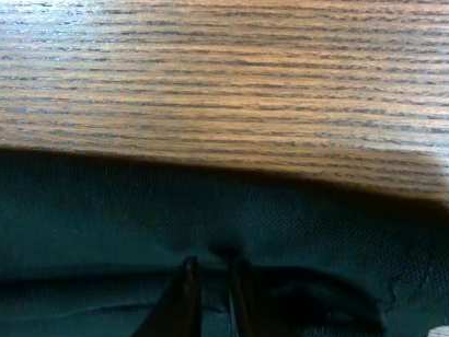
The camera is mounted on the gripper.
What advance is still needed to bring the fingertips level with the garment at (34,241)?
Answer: around 15 millimeters
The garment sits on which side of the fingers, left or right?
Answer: left
